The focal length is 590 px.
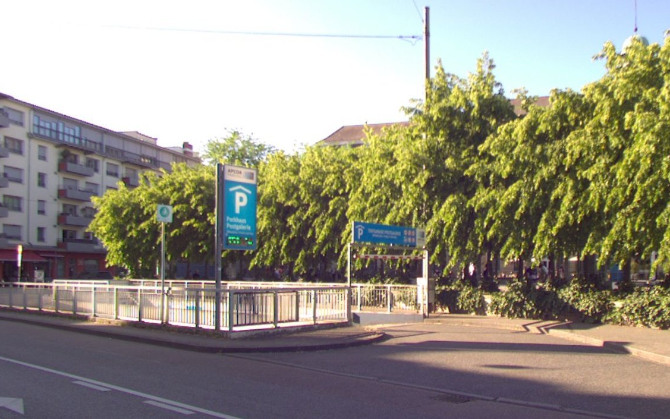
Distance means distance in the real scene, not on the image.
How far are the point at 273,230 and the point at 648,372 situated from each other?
22.1 meters

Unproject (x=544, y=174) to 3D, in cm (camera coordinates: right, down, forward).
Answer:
(575, -93, 1600)

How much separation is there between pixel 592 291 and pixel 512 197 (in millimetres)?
3481

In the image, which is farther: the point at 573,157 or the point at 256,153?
the point at 256,153

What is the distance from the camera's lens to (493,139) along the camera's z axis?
18447mm

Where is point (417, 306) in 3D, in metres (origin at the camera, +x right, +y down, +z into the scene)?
(3.17, 3.59, 22.27)

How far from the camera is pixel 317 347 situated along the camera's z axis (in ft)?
39.3

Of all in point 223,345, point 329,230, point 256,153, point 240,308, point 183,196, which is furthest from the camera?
point 256,153

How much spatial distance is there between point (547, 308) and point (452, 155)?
20.8 feet

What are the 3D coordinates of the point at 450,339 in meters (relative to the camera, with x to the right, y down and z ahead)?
(2.74, 2.97, 13.71)

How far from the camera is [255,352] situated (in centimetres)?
1179

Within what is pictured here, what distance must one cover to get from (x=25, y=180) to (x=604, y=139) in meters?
61.1

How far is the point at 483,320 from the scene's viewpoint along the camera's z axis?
18.0 m

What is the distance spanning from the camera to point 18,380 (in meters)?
8.47

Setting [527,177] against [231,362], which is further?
[527,177]

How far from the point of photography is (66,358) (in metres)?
11.1

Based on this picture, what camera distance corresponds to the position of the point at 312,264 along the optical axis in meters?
28.4

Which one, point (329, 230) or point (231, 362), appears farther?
point (329, 230)

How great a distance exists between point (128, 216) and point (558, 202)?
87.5 feet

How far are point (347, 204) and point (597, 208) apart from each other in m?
13.6

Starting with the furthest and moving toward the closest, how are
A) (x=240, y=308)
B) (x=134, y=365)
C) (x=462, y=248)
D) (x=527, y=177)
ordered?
(x=462, y=248), (x=527, y=177), (x=240, y=308), (x=134, y=365)

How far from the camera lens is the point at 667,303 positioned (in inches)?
540

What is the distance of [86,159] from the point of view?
233ft
